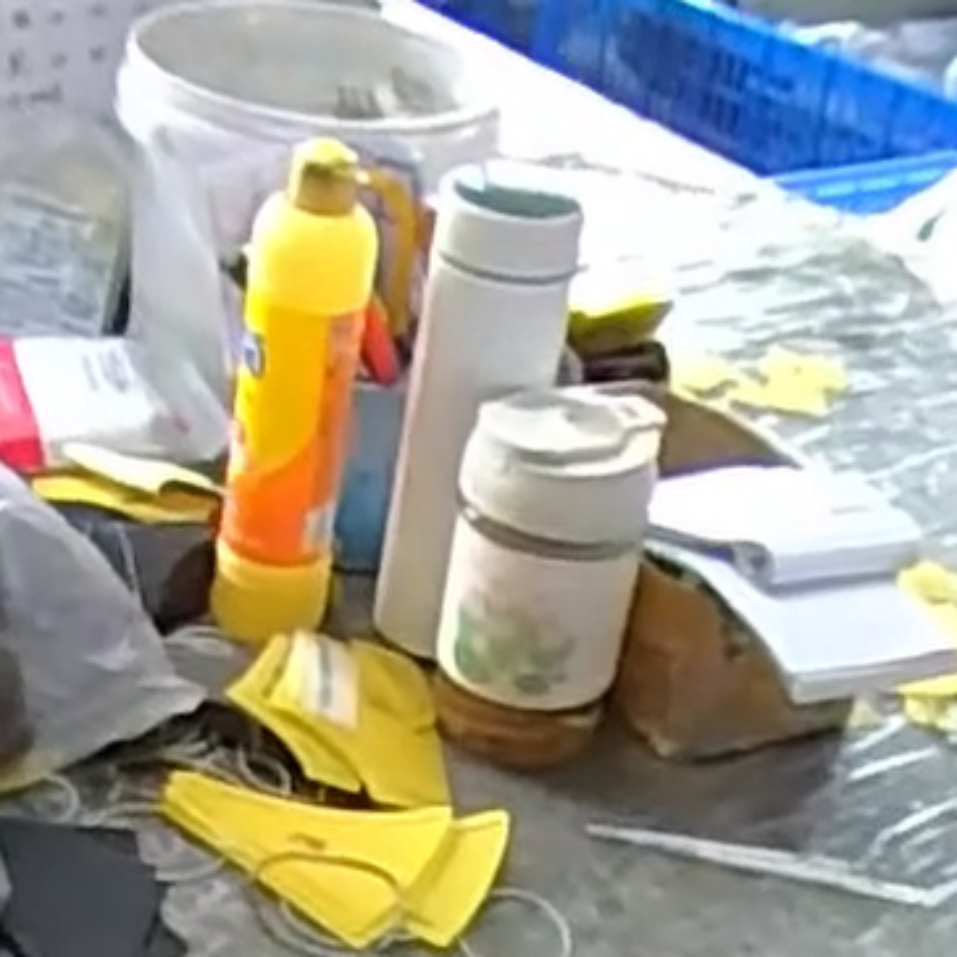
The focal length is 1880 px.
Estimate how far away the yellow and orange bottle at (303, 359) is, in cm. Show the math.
Edge pixels: (325, 137), (271, 637)
True size ≈ 23.2 cm
Size in pixels = √((325 − 271)² + (637 − 137)²) = 503 px
Distance from the camera = focal length × true size ÷ size in pixels = 1880 × 23.2 ÷ 503 = 86.7 cm
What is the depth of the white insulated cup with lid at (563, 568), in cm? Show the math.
Edge pixels: (573, 387), (523, 709)
True size ≈ 14.0 cm
Size in pixels = √((573 − 523)² + (709 − 387)²) = 326 px
Distance from the camera = focal length × true size ÷ size in pixels = 1880 × 14.0 ÷ 326 = 80.7 cm
